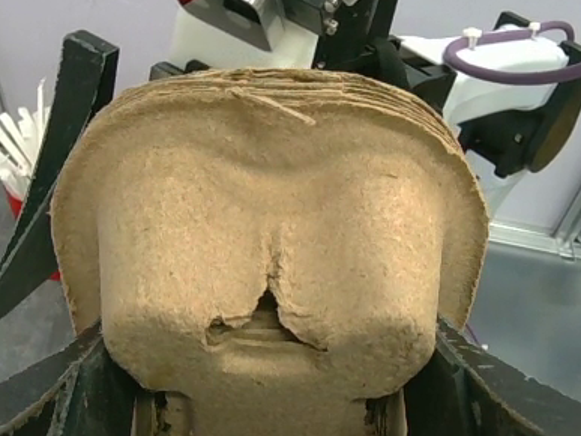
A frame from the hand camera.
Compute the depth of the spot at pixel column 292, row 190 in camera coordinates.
Its depth is about 12.5 cm.
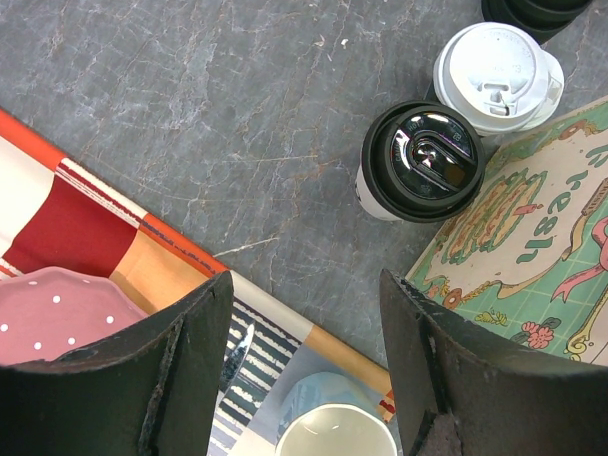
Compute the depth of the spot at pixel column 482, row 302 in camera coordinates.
Its depth is about 22.5 cm.
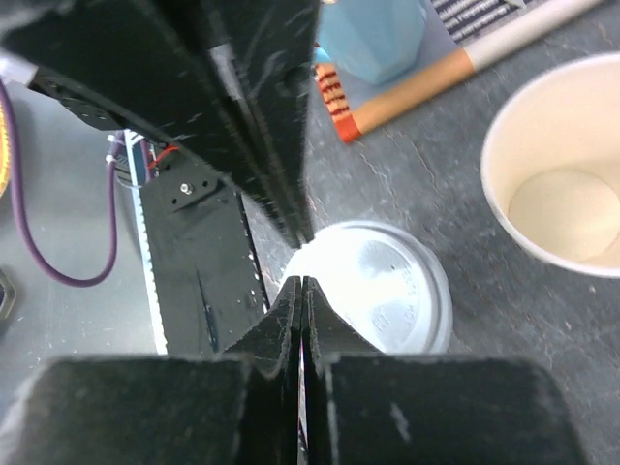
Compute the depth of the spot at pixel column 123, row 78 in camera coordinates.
Its depth is about 6.6 cm.
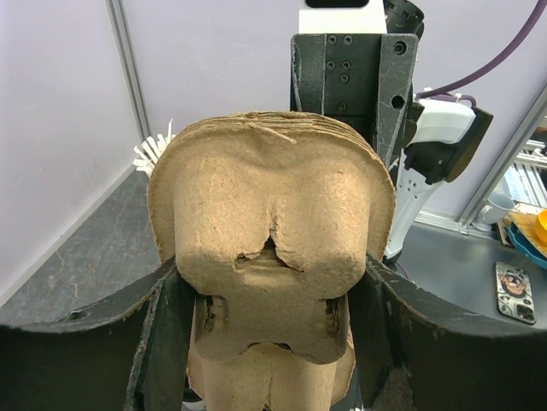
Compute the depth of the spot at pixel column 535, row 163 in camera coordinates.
Its depth is about 124.9 cm.
